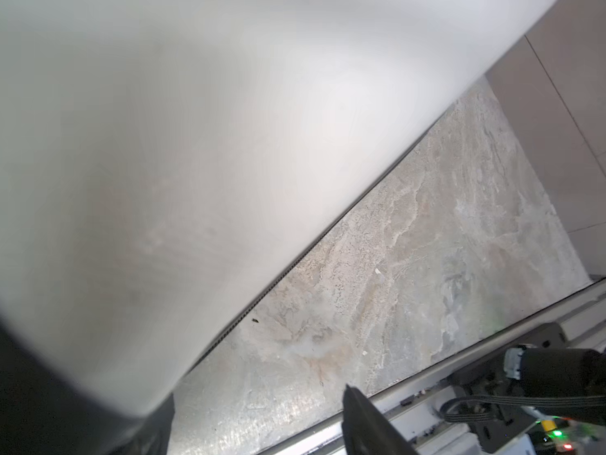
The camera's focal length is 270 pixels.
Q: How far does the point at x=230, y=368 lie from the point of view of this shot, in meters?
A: Approximately 0.217 m
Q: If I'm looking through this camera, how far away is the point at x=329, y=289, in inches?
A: Approximately 11.3 in
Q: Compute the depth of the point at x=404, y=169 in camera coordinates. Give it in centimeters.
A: Approximately 40.0 cm
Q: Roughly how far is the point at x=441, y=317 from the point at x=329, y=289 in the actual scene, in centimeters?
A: Approximately 14.7 cm
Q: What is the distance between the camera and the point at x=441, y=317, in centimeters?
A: Approximately 34.3 cm
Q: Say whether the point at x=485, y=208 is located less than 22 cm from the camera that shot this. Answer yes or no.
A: No
